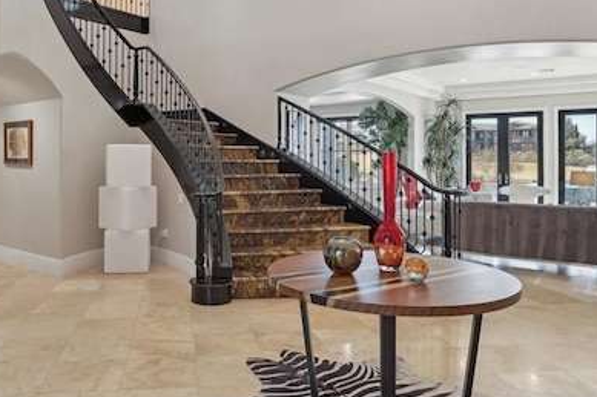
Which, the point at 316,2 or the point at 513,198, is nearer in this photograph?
the point at 316,2

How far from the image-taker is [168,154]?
5.80 metres

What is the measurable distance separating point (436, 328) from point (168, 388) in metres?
2.41

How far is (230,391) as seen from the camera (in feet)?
10.4

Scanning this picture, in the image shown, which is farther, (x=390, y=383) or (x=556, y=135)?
(x=556, y=135)

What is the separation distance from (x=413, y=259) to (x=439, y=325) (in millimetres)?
2299

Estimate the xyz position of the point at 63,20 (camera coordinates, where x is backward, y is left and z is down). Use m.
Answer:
(-5.51, 2.73, -2.07)

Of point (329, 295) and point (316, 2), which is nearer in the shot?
point (329, 295)

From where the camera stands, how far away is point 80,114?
238 inches

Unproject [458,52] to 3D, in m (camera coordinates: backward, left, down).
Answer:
(-6.01, -1.78, -1.66)

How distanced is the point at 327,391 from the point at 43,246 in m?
4.40

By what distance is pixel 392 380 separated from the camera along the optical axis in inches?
99.0

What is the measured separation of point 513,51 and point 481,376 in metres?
3.71

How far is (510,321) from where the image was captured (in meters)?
4.86

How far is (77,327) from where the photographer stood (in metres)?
4.16

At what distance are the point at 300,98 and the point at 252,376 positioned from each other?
474cm

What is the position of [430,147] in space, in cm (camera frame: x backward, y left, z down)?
(-1261, -303, -123)

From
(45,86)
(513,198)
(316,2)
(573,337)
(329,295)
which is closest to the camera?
(329,295)

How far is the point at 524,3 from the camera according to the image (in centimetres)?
549

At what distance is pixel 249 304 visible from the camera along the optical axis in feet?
16.5

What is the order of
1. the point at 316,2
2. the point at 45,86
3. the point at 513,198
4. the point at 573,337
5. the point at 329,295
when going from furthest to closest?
the point at 513,198 > the point at 316,2 > the point at 45,86 > the point at 573,337 > the point at 329,295

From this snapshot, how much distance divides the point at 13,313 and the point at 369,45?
16.0 feet

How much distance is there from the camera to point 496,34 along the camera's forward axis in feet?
18.5
